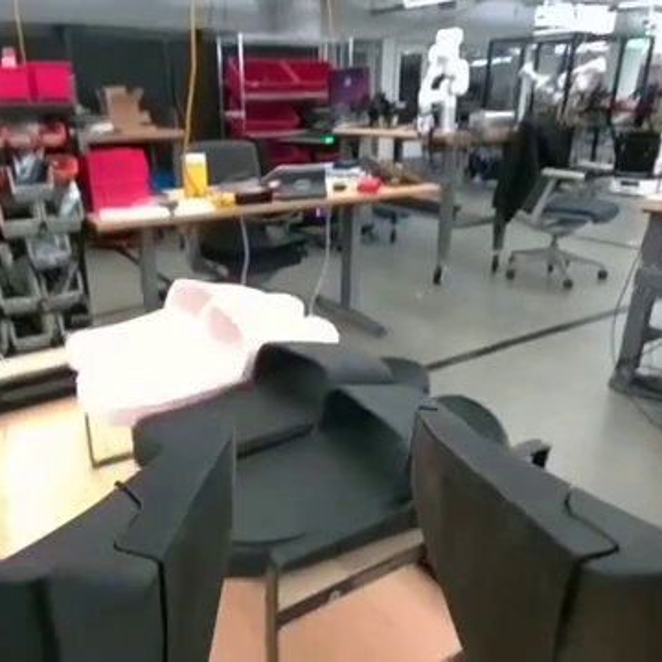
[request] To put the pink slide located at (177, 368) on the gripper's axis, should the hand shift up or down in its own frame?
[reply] down
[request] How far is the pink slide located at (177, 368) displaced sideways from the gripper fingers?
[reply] 8.4 cm left
